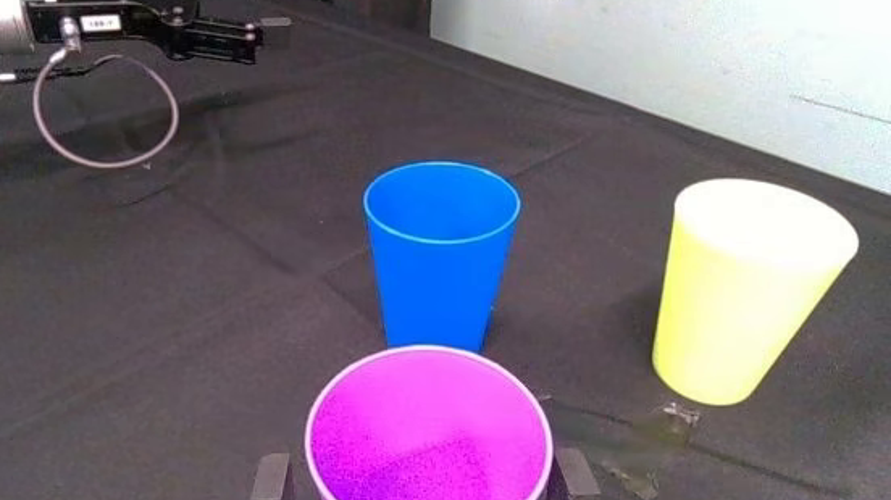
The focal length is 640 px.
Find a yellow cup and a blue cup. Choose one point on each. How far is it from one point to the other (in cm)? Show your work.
Yellow cup: at (746, 292), depth ~ 23.3 cm
Blue cup: at (439, 252), depth ~ 23.7 cm
Gap across the image ~ 11.4 cm
Depth gap = 23.7 - 23.3 = 0.4 cm
Straight-line distance = sqrt(gap across the image**2 + depth gap**2) = sqrt(11.4**2 + 0.4**2) = 11.4 cm
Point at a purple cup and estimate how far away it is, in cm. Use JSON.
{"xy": [426, 471], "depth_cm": 21.8}
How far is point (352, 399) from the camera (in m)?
0.19
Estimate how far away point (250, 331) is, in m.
0.32
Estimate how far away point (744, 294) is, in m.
0.23
